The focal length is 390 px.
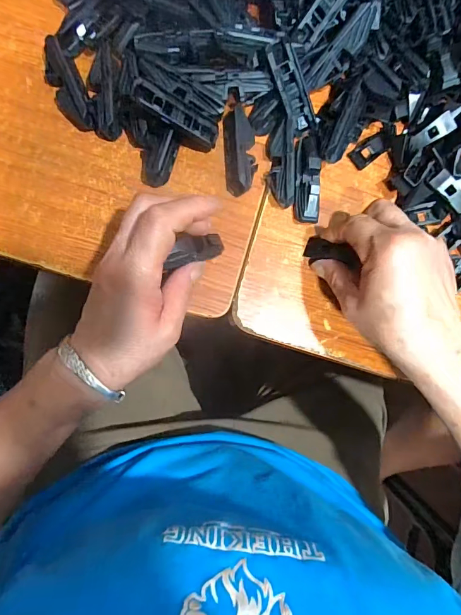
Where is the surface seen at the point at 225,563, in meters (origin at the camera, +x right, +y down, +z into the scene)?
(-0.003, 0.140, 0.211)

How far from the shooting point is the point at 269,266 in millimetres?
328

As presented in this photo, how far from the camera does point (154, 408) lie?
43.0cm

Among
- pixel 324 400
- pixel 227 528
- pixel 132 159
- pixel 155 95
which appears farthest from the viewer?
pixel 324 400

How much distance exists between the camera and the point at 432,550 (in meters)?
0.657

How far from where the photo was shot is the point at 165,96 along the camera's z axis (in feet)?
0.972

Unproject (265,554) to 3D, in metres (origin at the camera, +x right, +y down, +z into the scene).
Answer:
(0.020, 0.140, 0.219)

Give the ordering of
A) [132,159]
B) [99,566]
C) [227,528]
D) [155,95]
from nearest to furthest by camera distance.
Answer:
[99,566] < [227,528] < [155,95] < [132,159]

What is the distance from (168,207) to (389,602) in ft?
0.805

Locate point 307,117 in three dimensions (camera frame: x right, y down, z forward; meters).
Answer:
(0.066, -0.162, 0.329)

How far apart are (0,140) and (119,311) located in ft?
0.628

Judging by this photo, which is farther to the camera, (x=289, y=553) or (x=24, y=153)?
(x=24, y=153)

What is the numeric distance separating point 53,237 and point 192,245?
0.115 m

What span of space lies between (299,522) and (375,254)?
0.183m

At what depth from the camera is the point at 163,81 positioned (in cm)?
30.6

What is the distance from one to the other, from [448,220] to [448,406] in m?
0.190

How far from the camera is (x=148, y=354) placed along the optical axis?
25.6cm

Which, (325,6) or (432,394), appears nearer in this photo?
(432,394)

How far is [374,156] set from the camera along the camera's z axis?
350 mm

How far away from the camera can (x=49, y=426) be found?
0.245 meters

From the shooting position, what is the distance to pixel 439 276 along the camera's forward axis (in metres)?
0.260

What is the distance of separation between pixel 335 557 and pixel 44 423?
0.191m

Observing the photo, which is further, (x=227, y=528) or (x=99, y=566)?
(x=227, y=528)
